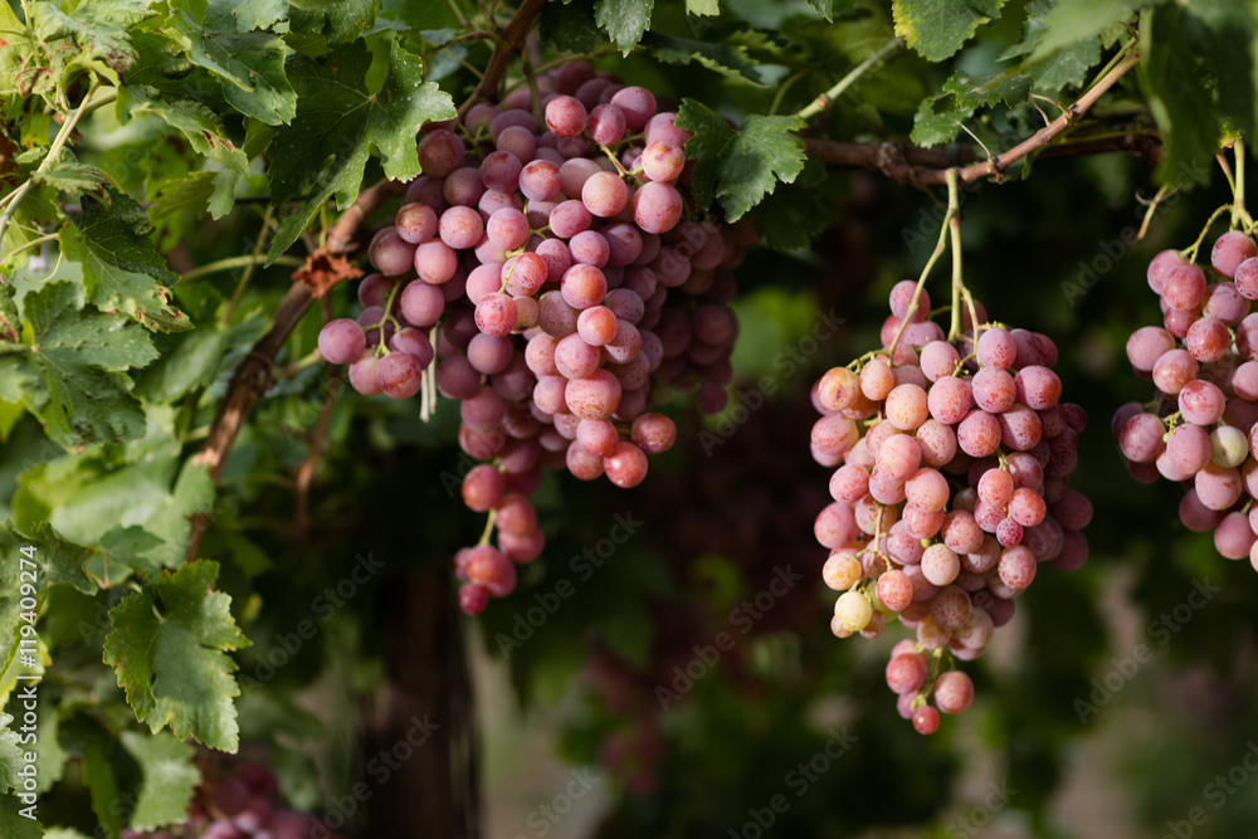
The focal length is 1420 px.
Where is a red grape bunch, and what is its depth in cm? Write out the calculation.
Pixel: (546, 298)
Edges: (471, 611), (599, 76)
Size in the image = sqrt((599 - 471)^2 + (611 - 76)^2) = 550 px
Real size: about 25.5 cm
Depth = focal length * real size / size in the image = 1420 * 25.5 / 550 = 65.8 cm
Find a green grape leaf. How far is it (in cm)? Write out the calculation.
Pixel: (347, 130)
Edges: (269, 258), (415, 57)
Size in the image = sqrt((415 - 269)^2 + (258 - 57)^2) = 248 px
Real size: about 11.3 cm
Depth = focal length * real size / size in the image = 1420 * 11.3 / 248 = 64.7 cm
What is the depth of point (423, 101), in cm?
62.9
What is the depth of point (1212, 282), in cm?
64.2
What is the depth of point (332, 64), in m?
0.646
